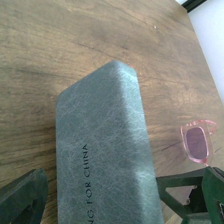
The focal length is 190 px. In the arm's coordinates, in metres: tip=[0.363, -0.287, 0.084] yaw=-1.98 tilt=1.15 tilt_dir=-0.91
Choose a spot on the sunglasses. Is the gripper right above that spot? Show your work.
Sunglasses: pixel (198, 143)
Going straight down, the gripper lands at: (125, 179)
Error right in the picture ≈ 0.214 m
Error up in the picture ≈ 0.080 m
Picture right, in the arm's axes = (cos(yaw), sin(yaw)) = (cos(-1.98), sin(-1.98)) = (-0.398, -0.917)
Picture up, in the arm's axes = (-sin(yaw), cos(yaw)) = (0.917, -0.398)
Move = error right · picture right + error up · picture up = 0.214 · (-0.398, -0.917) + 0.080 · (0.917, -0.398) = (-0.012, -0.228) m
Target = tip + move = (0.363, -0.287) + (-0.012, -0.228) = (0.351, -0.515) m
Distance to move = √((-0.012)² + (-0.228)²) = 0.228 m
Lined up (within 0.02 m)? 0.228 ≥ 0.02, so no
